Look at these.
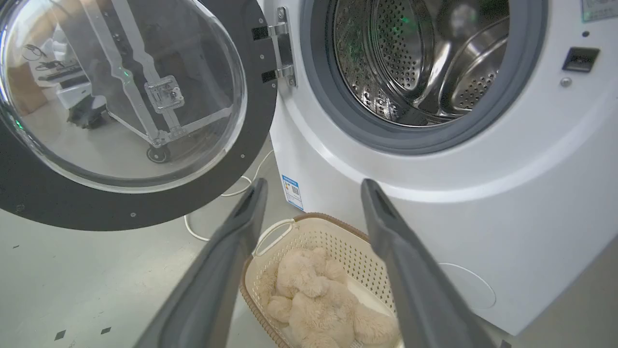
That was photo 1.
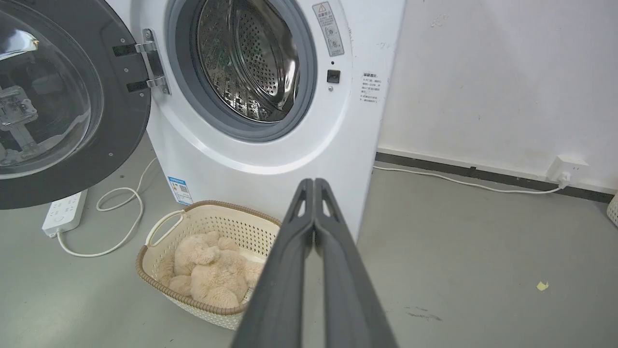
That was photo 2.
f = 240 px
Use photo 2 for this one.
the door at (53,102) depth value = 384 mm
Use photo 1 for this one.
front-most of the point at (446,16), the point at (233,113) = The point at (233,113)
